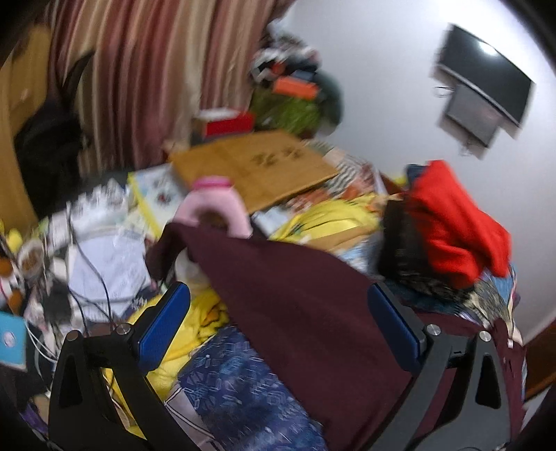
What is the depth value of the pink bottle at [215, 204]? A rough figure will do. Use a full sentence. The pink bottle at [215, 204] sits 41 centimeters from the camera.
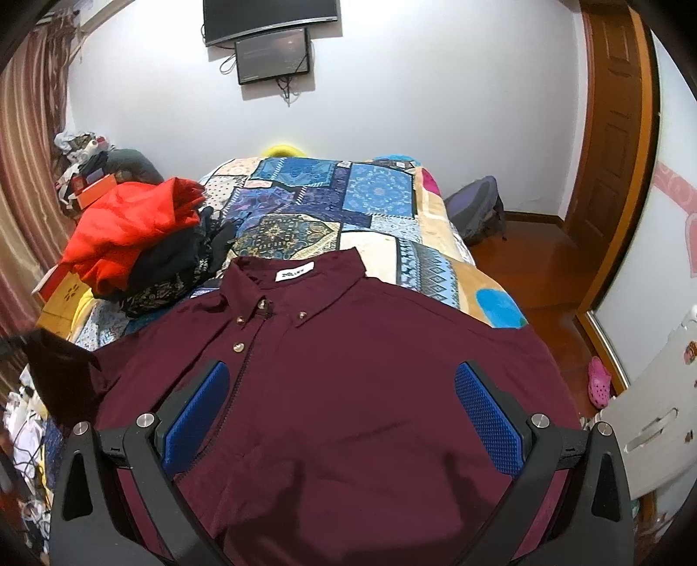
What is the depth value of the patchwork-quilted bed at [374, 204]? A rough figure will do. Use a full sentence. The patchwork-quilted bed at [374, 204] sits 71 centimeters from the camera.
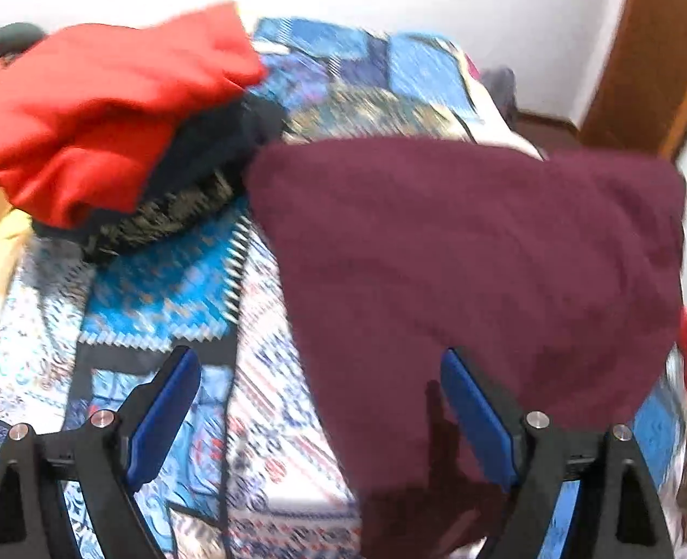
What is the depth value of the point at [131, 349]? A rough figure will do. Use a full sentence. The point at [131, 349] sits 25 centimeters from the camera.
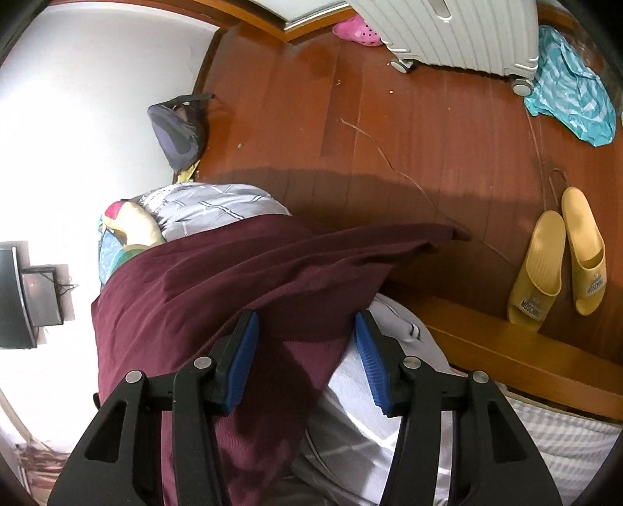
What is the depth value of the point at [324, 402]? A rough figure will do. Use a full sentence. The point at [324, 402] sits 10 centimeters from the camera.
